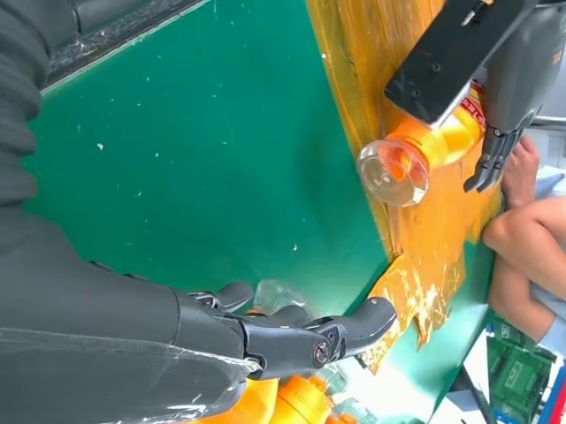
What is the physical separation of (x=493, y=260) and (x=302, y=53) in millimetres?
620

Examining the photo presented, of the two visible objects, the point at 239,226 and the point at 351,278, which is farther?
the point at 351,278

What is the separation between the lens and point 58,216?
198 millimetres

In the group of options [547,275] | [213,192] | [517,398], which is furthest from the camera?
[517,398]

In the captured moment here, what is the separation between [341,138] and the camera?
0.33 m

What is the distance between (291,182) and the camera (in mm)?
301

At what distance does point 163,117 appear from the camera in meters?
0.22

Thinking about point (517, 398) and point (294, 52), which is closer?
point (294, 52)

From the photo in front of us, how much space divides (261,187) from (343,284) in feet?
0.52

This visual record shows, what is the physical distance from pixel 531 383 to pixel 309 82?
92.71 inches

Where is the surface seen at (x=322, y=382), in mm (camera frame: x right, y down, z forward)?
(36, 155, 343)

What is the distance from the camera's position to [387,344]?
0.47 meters

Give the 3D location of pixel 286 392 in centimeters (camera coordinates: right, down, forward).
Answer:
(0.4, 15.2, 31.7)

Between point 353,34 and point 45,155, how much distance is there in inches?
9.41

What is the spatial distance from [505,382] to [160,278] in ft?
7.72

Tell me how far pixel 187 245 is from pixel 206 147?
65mm

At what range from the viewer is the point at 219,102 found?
243 mm

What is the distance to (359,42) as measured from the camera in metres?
0.31

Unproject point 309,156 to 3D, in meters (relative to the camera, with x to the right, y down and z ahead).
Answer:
(0.022, -0.045, 0.308)

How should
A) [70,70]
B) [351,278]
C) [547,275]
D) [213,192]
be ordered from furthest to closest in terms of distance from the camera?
[547,275], [351,278], [213,192], [70,70]

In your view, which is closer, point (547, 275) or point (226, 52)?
point (226, 52)

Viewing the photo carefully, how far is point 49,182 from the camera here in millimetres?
191

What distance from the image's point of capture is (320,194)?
0.33m
